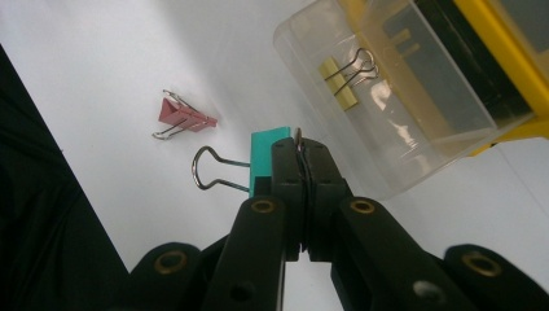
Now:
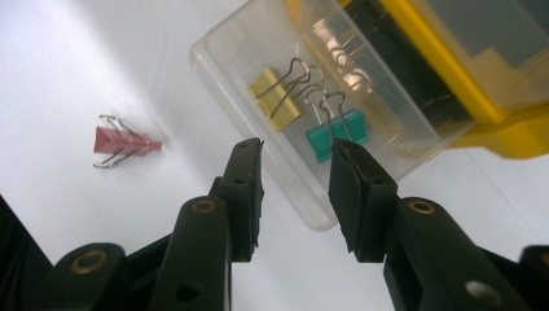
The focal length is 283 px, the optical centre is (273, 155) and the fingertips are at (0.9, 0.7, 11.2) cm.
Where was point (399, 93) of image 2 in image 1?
[460, 85]
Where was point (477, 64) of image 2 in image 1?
[543, 58]
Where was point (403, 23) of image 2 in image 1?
[473, 20]
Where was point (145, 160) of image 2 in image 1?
[198, 135]
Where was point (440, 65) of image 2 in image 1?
[506, 59]
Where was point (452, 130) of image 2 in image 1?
[507, 121]
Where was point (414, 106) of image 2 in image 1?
[476, 97]
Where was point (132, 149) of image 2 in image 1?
[192, 122]
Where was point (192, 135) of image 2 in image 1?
[244, 116]
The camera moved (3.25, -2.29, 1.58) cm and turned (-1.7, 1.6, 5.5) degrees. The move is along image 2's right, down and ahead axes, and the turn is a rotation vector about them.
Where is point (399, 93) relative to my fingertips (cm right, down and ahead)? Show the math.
In image 1: (460, 85)
Lens distortion: small
Without the rotation = (460, 85) rotated by (1.7, -1.6, -5.5) degrees = (443, 60)
Shift in x = 443 - 399 = 44 px
Pixels from centre = 443 - 273 = 170 px
Depth = (focal length * move right - pixels from centre * move ahead) / shift = (283 * 3.25 - 170 * 1.58) / 44 = (919.75 - 268.6) / 44 = 651.15 / 44 = 14.8 cm
Right of the camera = (x - centre x) * depth / focal length = (399 - 273) * 14.8 / 283 = 6.6 cm
Down from the camera = (y - centre y) * depth / focal length = (93 - 155) * 14.8 / 283 = -3.2 cm
Offset = (right, down, depth) - fingertips = (6.6, -3.2, 14.8) - (0.9, 0.7, 11.2) = (5.7, -3.9, 3.6) cm
Is that point where the fingertips would close? no
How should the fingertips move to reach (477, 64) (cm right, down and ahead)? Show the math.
In image 1: (543, 58)
Lens distortion: small
Without the rotation = (543, 58) rotated by (1.7, -1.6, -5.5) degrees = (521, 26)
Shift in x = 521 - 477 = 44 px
Pixels from centre = 521 - 273 = 248 px
Depth = (focal length * move right - pixels from centre * move ahead) / shift = (283 * 3.25 - 248 * 1.58) / 44 = (919.75 - 391.84) / 44 = 527.91 / 44 = 12.0 cm
Right of the camera = (x - centre x) * depth / focal length = (477 - 273) * 12.0 / 283 = 8.7 cm
Down from the camera = (y - centre y) * depth / focal length = (64 - 155) * 12.0 / 283 = -3.9 cm
Offset = (right, down, depth) - fingertips = (8.7, -3.9, 12.0) - (0.9, 0.7, 11.2) = (7.8, -4.6, 0.8) cm
Is that point where the fingertips would close? no
